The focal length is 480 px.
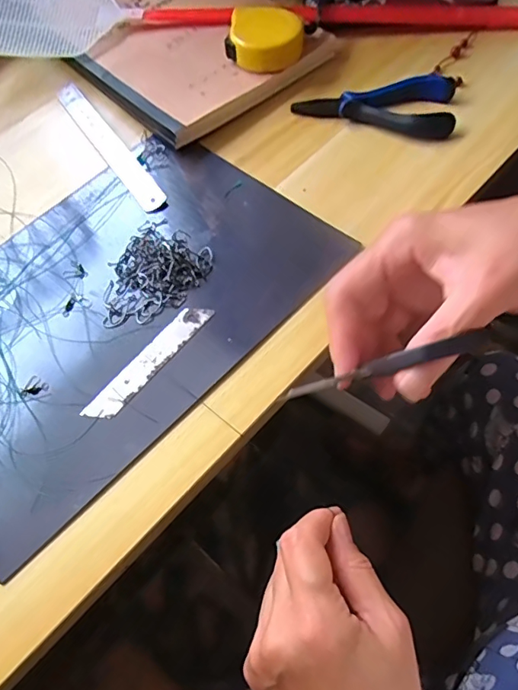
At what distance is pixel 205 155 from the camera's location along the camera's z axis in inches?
16.06

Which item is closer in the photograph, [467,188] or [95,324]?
[95,324]

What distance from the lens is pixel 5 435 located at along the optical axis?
0.937 ft

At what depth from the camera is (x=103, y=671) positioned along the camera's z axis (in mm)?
867

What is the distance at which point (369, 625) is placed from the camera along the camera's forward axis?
0.719 ft

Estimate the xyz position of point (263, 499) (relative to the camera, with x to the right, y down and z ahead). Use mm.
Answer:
(10, 347, 1026)

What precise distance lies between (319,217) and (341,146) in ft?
0.24

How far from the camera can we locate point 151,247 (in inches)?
13.85

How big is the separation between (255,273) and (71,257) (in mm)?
133

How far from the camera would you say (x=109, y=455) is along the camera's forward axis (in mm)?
272

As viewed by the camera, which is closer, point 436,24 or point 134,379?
point 134,379

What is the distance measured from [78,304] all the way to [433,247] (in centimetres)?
22.6

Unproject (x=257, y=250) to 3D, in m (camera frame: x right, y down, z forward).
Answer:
(-0.001, -0.063, 0.352)

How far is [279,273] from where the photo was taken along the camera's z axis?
0.34 meters

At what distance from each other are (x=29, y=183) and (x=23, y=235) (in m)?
0.06

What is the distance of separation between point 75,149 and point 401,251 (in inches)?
11.68

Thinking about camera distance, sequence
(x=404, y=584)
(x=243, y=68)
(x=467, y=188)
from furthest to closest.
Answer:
(x=404, y=584) > (x=243, y=68) > (x=467, y=188)

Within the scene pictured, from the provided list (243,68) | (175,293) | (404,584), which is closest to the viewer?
(175,293)

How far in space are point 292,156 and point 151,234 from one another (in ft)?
0.42

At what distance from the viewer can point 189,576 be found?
0.98 m

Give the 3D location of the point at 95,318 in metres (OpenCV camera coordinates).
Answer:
(-0.108, -0.015, 0.329)

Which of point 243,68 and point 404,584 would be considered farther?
point 404,584

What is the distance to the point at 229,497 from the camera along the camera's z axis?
3.380 ft
